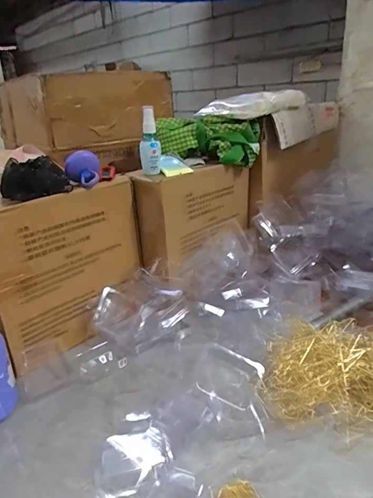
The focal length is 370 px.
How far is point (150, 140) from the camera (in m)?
0.682
